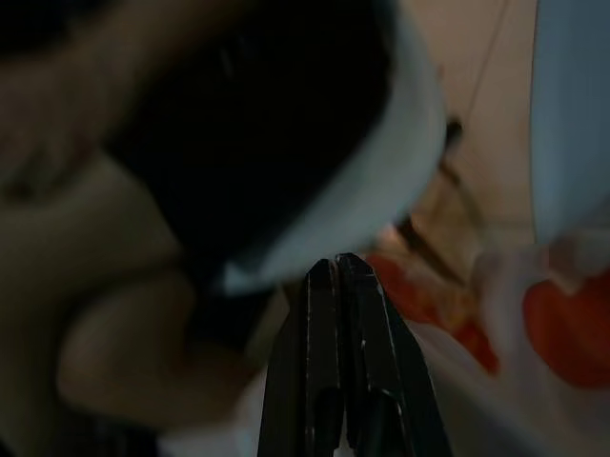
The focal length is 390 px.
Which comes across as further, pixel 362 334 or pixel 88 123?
pixel 88 123

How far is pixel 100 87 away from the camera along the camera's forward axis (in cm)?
27.1

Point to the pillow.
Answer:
[561,313]

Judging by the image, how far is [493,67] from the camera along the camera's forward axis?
0.821 meters

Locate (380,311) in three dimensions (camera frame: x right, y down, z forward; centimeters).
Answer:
(1.6, 1.8, 8.1)

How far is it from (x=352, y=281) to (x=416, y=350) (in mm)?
20

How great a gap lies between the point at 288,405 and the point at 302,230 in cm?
33.9

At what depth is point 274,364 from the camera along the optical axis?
7.6 centimetres

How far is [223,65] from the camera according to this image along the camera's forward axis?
30.5cm

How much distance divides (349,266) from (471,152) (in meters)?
0.835

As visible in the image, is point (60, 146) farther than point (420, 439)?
Yes

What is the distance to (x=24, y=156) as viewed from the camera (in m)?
0.259

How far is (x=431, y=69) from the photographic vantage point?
0.387 m

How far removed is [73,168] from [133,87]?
0.074 meters

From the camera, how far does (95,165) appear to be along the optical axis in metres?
0.282

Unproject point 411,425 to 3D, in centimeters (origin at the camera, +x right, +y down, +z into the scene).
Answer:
(1.7, 3.3, 6.3)

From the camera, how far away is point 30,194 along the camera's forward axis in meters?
0.270

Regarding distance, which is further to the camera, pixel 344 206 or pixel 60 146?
pixel 344 206
